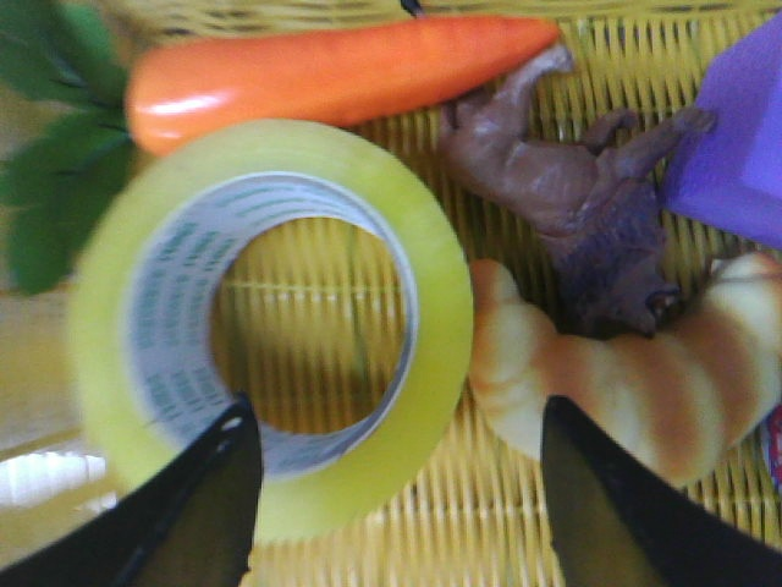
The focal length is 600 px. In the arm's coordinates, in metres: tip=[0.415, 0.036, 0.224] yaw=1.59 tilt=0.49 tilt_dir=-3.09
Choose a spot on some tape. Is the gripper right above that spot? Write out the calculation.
Tape: at (155, 259)
Going straight down, the gripper lands at: (401, 420)
Gap right in the picture ≈ -0.070 m
Gap up in the picture ≈ 0.047 m
Picture right, in the arm's axes = (cos(yaw), sin(yaw)) = (cos(1.59), sin(1.59)) = (-0.019, 1.000)
Picture up, in the arm's axes = (-sin(yaw), cos(yaw)) = (-1.000, -0.019)
Move = gap right · picture right + gap up · picture up = -0.070 · (-0.019, 1.000) + 0.047 · (-1.000, -0.019) = (-0.046, -0.071) m
New position = tip + move = (0.415, 0.036) + (-0.046, -0.071) = (0.369, -0.035) m
Length of the move = √((-0.046)² + (-0.071)²) = 0.085 m
Lined up (within 0.02 m)? 0.085 ≥ 0.02, so no
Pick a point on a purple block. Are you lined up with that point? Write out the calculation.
Purple block: at (723, 176)
Going straight down, the gripper lands at: (401, 420)
Gap right in the picture ≈ 0.099 m
Gap up in the picture ≈ 0.067 m
Picture right, in the arm's axes = (cos(yaw), sin(yaw)) = (cos(1.59), sin(1.59)) = (-0.019, 1.000)
Picture up, in the arm's axes = (-sin(yaw), cos(yaw)) = (-1.000, -0.019)
Move = gap right · picture right + gap up · picture up = 0.099 · (-0.019, 1.000) + 0.067 · (-1.000, -0.019) = (-0.069, 0.098) m
New position = tip + move = (0.415, 0.036) + (-0.069, 0.098) = (0.346, 0.134) m
Length of the move = √((-0.069)² + 0.098²) = 0.120 m
Lined up (within 0.02 m)? 0.120 ≥ 0.02, so no
